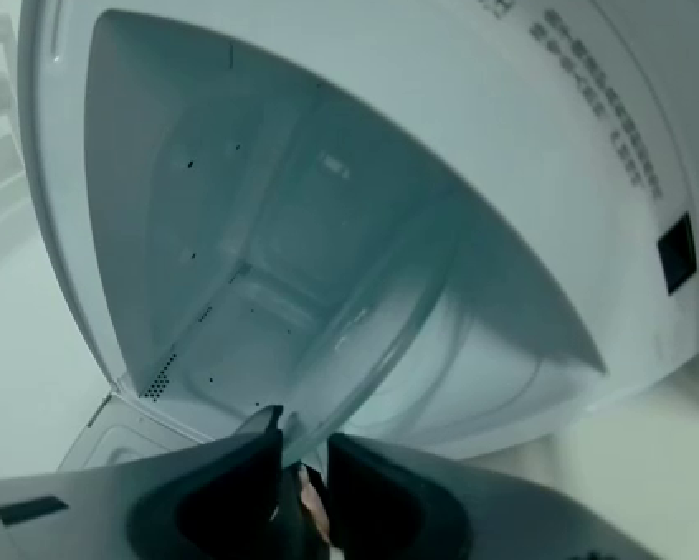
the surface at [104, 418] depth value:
141 millimeters
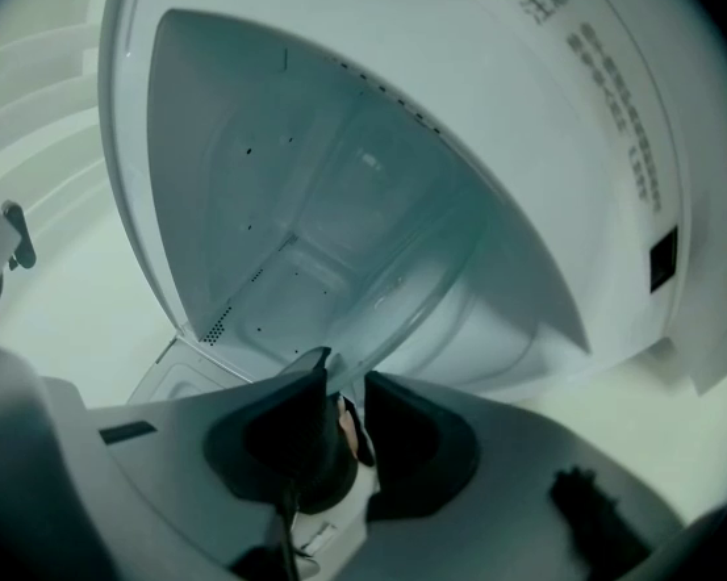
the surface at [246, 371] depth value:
214 millimeters
